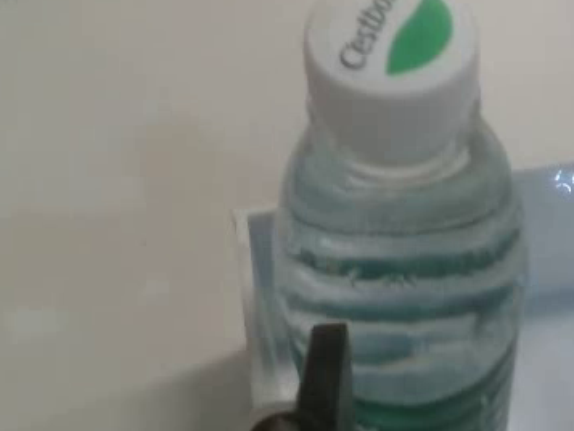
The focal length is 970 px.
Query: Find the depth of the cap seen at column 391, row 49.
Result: 168 mm.
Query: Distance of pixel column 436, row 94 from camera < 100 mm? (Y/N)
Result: N.
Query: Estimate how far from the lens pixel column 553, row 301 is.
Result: 341 mm.
